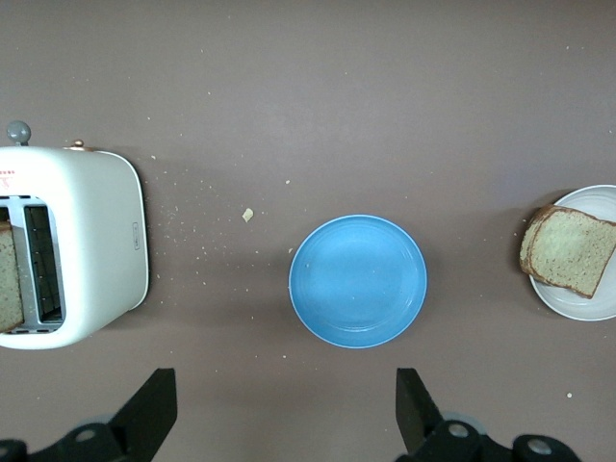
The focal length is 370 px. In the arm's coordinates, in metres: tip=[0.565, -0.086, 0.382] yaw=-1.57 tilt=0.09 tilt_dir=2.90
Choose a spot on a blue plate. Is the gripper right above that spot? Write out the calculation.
Blue plate: pixel (358, 276)
Where the gripper would land: (309, 233)
Gap right in the image ≈ 0.071 m
Gap up in the image ≈ -0.068 m
Image right, in the arm's axes = (cos(yaw), sin(yaw)) = (cos(-1.57), sin(-1.57)) = (0.001, -1.000)
Image up, in the arm's axes = (-sin(yaw), cos(yaw)) = (1.000, 0.001)
Move = gap right × image right + gap up × image up = 0.071 × (0.001, -1.000) + (-0.068) × (1.000, 0.001) = (-0.068, -0.071) m
Target = tip + move = (0.565, -0.086) + (-0.068, -0.071) = (0.497, -0.157) m
Length of the move = √((-0.068)² + (-0.071)²) = 0.098 m
Lined up (within 0.02 m)? 0.098 ≥ 0.02, so no
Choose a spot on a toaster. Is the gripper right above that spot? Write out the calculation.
Toaster: pixel (71, 201)
Where the gripper would land: (309, 233)
Gap right in the image ≈ -0.245 m
Gap up in the image ≈ 0.062 m
Image right, in the arm's axes = (cos(yaw), sin(yaw)) = (cos(-1.57), sin(-1.57)) = (0.001, -1.000)
Image up, in the arm's axes = (-sin(yaw), cos(yaw)) = (1.000, 0.001)
Move = gap right × image right + gap up × image up = -0.245 × (0.001, -1.000) + 0.062 × (1.000, 0.001) = (0.062, 0.245) m
Target = tip + move = (0.565, -0.086) + (0.062, 0.245) = (0.627, 0.159) m
Length of the move = √(0.062² + 0.245²) = 0.253 m
Lined up (within 0.02 m)? 0.253 ≥ 0.02, so no
